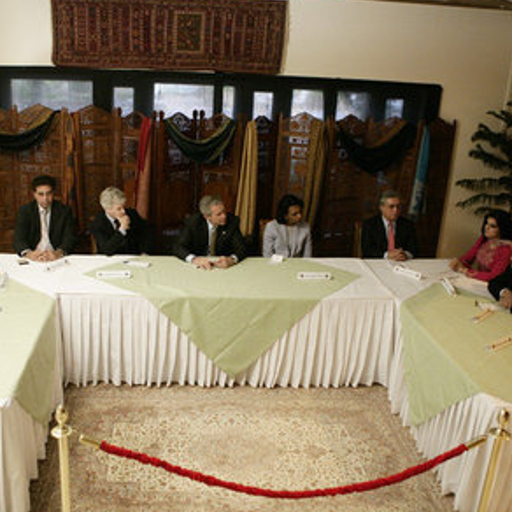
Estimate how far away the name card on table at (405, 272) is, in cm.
447.7
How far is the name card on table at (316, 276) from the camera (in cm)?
427.7
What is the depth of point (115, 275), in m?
4.117
